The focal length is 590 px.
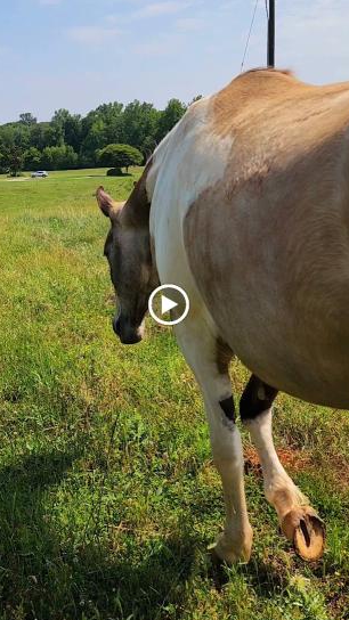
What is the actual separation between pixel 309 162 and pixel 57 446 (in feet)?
9.33

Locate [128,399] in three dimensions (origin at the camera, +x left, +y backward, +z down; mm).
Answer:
(349, -4484, 675)

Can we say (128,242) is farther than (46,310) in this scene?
No

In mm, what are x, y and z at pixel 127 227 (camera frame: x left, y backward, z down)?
(290, -3625, -506)

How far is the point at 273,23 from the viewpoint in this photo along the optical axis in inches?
327

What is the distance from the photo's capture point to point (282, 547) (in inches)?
114

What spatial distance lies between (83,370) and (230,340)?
2.99m

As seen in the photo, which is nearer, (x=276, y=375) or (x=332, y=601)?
(x=276, y=375)

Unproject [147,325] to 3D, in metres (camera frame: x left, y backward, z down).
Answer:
(0.28, -6.31, 0.16)

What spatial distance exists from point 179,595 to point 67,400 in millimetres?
2150

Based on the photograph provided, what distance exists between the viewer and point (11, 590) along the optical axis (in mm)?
2683

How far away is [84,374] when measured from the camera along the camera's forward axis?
4.93m

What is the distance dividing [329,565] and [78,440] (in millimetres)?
1850

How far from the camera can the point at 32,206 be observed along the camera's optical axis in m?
27.0

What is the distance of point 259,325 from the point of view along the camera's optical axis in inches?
75.9

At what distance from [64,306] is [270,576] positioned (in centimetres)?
495

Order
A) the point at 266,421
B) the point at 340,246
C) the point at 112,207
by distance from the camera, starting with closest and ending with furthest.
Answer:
the point at 340,246, the point at 266,421, the point at 112,207

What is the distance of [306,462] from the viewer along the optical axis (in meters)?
3.55

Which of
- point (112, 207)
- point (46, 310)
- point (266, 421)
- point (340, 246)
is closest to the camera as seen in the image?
point (340, 246)

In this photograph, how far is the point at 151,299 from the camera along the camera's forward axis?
3649mm

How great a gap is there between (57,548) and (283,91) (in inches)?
91.0

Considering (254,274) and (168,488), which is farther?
(168,488)

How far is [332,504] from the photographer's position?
3094mm
